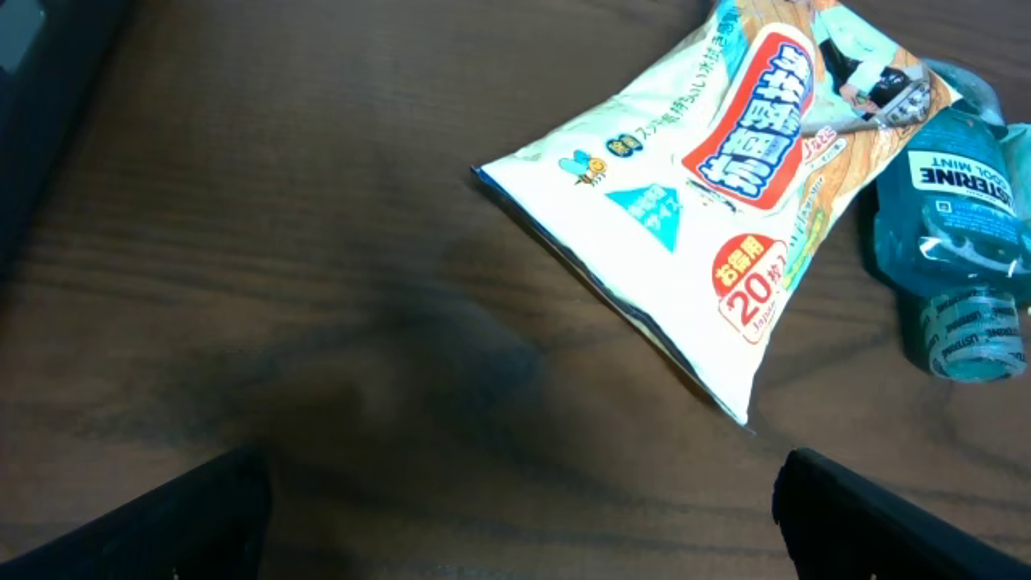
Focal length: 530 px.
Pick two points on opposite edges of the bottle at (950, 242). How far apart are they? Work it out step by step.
True size ≈ 12.3 cm
Opposite edges: (926, 126), (979, 381)
Size in pixels = √((979 - 926)² + (381 - 126)²) = 260 px
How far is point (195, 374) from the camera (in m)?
0.17
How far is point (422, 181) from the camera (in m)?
0.22
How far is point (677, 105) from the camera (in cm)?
23.6
